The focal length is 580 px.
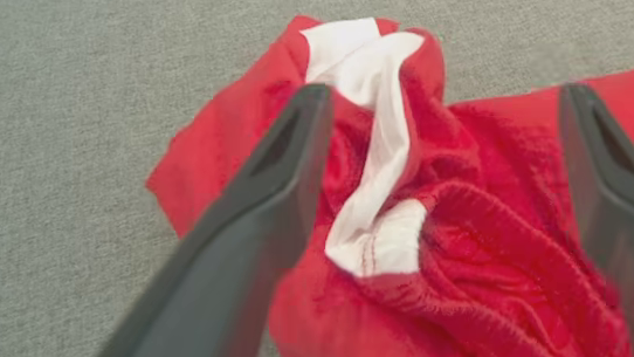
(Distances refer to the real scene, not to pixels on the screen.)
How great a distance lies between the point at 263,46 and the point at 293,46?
98mm

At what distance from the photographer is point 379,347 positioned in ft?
0.540

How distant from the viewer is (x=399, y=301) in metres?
0.166

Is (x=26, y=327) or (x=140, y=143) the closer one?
(x=26, y=327)

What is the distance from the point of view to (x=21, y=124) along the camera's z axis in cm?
29.7

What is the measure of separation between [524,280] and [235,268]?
0.129 metres

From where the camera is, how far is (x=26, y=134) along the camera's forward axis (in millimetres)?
294

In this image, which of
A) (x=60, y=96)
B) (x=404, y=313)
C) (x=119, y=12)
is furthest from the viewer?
(x=119, y=12)

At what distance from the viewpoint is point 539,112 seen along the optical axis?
18.7 centimetres

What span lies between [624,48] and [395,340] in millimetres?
200

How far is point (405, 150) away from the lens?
169 mm

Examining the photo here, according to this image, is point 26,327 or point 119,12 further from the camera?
point 119,12

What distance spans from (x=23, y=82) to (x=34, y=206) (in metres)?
0.079

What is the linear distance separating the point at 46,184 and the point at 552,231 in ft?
0.709

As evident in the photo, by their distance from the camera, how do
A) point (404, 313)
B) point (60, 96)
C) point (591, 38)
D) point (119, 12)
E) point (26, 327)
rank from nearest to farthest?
point (404, 313) < point (26, 327) < point (591, 38) < point (60, 96) < point (119, 12)

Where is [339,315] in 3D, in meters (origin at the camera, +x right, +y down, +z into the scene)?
(0.007, 0.037, 0.167)

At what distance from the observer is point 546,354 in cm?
16.5

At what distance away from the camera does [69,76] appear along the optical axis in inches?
12.22

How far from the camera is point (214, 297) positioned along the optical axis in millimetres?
74

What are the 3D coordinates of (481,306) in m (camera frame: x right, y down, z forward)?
(0.048, 0.037, 0.169)

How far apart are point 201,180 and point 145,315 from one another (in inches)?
5.01

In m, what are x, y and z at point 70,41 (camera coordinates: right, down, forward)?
(-0.133, -0.075, 0.327)

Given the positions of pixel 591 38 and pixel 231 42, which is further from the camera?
pixel 231 42
